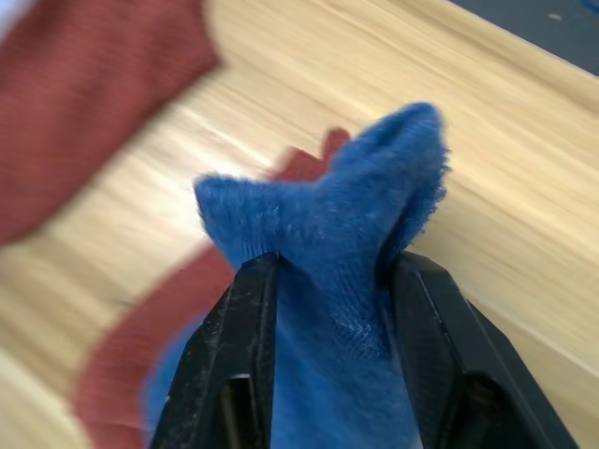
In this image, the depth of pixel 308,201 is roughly 8.3 centimetres.
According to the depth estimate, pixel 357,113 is 15.6 centimetres from the camera.
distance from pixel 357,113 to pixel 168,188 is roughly 8.9 centimetres
